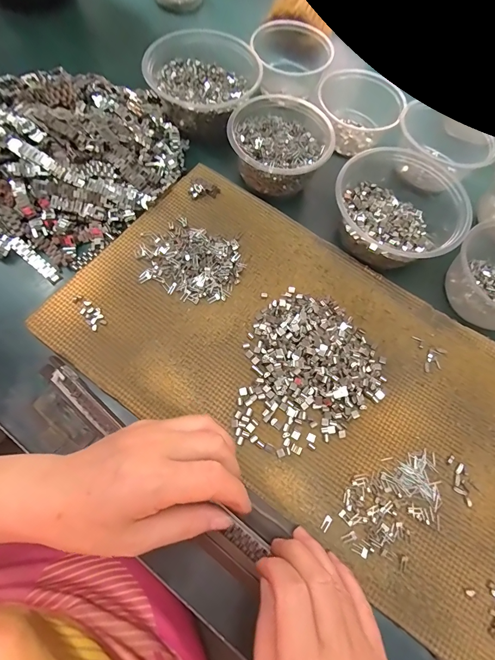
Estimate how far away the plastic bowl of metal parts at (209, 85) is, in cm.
41.2
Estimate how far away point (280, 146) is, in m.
0.356
